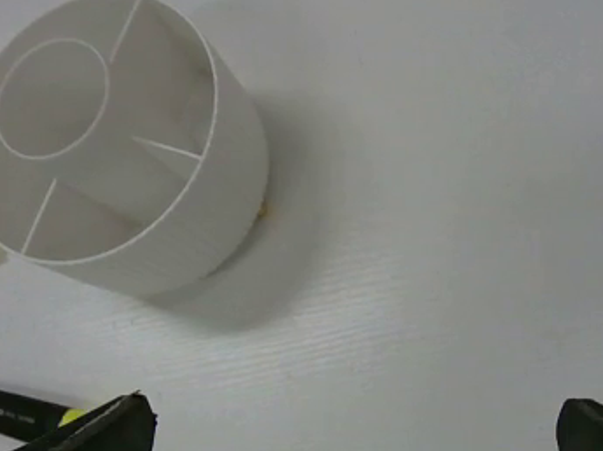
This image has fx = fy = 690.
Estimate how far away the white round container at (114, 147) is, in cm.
34.7
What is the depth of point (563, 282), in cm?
35.9
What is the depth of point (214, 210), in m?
0.348
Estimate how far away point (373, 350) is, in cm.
37.7
